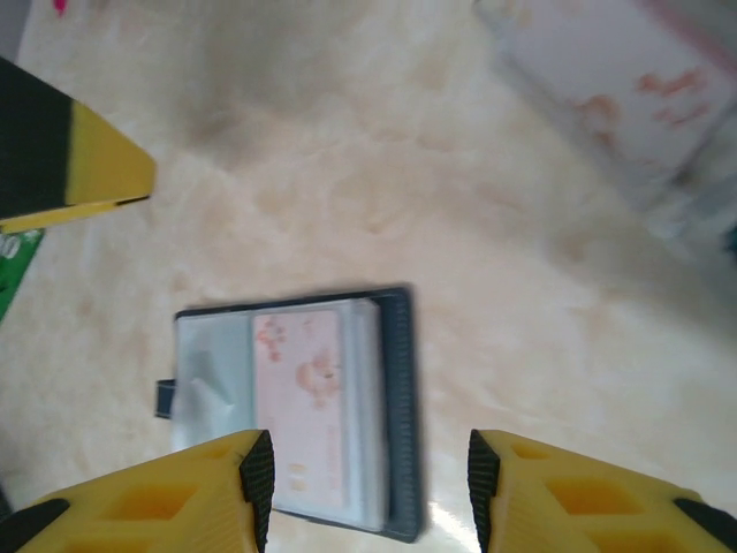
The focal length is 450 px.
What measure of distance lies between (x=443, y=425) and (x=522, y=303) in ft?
0.192

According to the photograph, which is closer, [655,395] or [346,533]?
[655,395]

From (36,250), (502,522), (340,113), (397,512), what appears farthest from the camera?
(36,250)

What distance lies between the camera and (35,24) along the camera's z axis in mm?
438

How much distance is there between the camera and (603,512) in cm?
6.9

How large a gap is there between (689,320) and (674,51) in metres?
0.081

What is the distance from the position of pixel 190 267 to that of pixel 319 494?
6.18 inches

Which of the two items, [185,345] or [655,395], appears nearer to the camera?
[655,395]

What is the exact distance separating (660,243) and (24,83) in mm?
210

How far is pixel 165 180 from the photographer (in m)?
0.300

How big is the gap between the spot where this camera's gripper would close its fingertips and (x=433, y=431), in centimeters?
9.9

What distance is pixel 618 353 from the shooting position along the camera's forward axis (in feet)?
0.499

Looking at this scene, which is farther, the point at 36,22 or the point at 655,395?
the point at 36,22

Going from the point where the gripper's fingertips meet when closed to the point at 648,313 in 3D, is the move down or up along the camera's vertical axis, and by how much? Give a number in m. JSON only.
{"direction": "up", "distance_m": 0.025}

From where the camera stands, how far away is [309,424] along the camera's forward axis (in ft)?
0.670

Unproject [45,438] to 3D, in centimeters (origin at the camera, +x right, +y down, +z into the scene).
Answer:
(-26.2, 12.7, 36.2)

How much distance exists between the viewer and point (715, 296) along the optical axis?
139mm

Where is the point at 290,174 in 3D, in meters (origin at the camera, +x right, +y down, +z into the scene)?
(-0.041, -0.057, 0.239)

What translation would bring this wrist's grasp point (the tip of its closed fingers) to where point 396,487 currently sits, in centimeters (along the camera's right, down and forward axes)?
(1.1, 4.9, 9.1)

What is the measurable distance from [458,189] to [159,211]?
0.211 m

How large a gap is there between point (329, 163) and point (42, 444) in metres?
0.342

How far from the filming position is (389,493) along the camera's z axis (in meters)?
0.186

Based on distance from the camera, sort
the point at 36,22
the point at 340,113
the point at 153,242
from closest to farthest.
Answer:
the point at 340,113 < the point at 153,242 < the point at 36,22

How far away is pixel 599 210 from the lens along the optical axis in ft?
0.520

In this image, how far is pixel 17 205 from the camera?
142 millimetres

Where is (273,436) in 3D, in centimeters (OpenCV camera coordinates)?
(-4.5, 7.4, 21.6)

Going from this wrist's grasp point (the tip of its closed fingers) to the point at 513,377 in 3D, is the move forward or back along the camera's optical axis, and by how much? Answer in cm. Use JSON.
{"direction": "forward", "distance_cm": 7.7}
